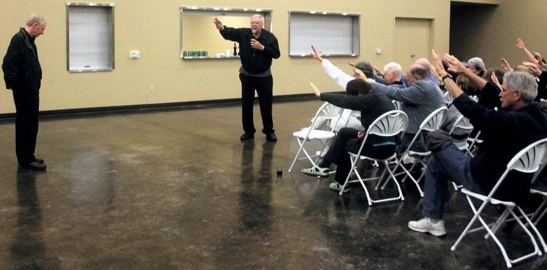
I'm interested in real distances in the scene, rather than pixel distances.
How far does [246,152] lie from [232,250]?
11.2 feet

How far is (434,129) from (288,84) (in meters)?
8.39

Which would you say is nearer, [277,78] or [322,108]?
[322,108]

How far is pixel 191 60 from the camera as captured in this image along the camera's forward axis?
481 inches

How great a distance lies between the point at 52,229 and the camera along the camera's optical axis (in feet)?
14.5

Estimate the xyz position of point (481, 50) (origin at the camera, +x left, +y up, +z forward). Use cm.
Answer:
(-606, 245, 1864)

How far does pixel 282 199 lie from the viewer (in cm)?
532

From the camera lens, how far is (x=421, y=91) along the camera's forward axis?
18.1 feet

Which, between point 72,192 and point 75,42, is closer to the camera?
point 72,192

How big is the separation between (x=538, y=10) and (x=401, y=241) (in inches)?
585

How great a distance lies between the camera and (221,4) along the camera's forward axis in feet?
40.7

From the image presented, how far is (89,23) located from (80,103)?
1394 mm

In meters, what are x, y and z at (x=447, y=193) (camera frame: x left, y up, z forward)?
(-1.52, -0.51, 5.59)

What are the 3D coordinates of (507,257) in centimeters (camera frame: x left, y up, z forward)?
(-145, -75, 395)

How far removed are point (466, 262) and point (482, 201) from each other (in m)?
1.55

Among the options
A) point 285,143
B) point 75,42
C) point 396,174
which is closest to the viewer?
point 396,174

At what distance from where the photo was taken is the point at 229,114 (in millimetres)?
11078

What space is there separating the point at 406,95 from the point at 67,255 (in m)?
3.11

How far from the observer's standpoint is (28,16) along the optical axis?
401 inches

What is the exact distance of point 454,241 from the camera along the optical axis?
427 centimetres

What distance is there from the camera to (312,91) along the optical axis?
14.4m

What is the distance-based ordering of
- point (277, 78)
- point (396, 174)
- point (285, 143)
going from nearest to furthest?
point (396, 174)
point (285, 143)
point (277, 78)

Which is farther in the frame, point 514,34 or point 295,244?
point 514,34
